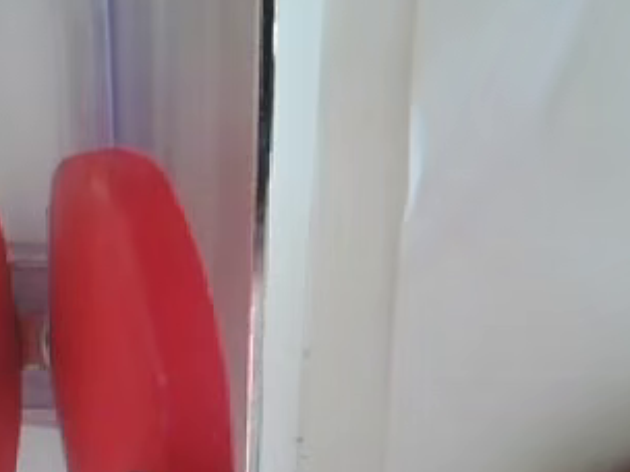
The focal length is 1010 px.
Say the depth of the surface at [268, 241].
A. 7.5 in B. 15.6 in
A
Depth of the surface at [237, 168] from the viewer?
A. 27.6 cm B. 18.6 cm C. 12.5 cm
B
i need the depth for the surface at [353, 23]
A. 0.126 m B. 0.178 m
B
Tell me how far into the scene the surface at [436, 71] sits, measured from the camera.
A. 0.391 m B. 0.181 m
B
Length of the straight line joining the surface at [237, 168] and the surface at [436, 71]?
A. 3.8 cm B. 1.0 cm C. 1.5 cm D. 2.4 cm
A
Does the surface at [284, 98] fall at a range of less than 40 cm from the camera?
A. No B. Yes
B
